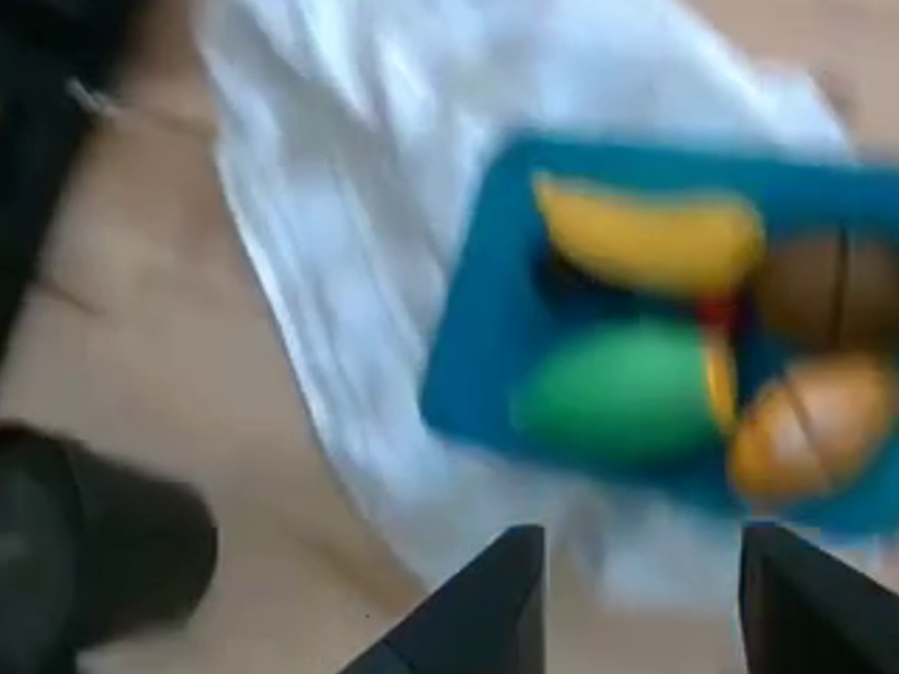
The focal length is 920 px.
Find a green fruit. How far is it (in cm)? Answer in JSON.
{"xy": [627, 399], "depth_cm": 34.5}
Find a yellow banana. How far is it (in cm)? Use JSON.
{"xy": [672, 246], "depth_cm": 36.1}
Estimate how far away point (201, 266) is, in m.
0.522
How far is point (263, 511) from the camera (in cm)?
48.0
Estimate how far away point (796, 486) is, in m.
0.336
